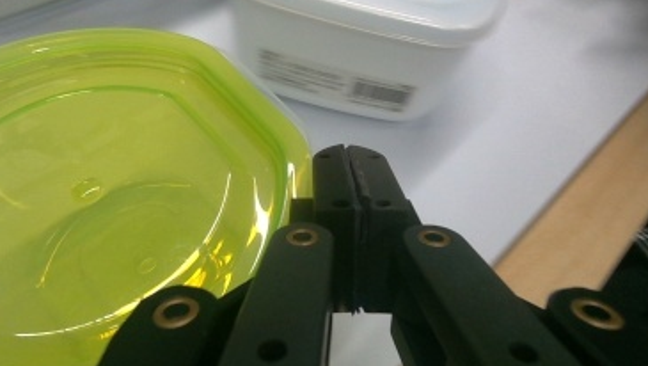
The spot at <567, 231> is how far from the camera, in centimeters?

It's roughly 20.3 centimeters from the lens.

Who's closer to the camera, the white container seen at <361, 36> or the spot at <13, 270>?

The nearer one is the spot at <13, 270>.

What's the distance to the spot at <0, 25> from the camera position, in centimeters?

Maybe 18.5 centimeters.

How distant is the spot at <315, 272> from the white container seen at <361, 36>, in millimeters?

About 106 millimeters apart.

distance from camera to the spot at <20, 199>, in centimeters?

It's about 13.5 centimeters away.

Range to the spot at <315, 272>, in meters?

Roughly 0.068 meters from the viewpoint.

